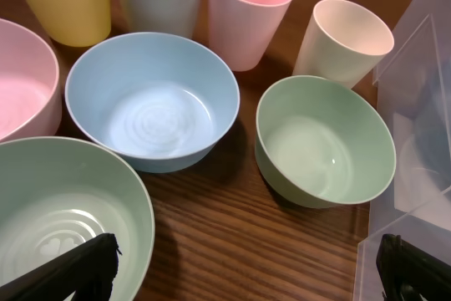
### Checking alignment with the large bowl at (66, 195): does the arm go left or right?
left

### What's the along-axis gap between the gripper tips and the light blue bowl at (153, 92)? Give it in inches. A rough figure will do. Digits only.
7

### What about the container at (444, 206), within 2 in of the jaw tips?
no

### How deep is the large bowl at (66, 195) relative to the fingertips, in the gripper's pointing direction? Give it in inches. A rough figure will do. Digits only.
3

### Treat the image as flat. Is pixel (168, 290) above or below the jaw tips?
below

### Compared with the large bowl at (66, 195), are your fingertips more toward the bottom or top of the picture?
bottom

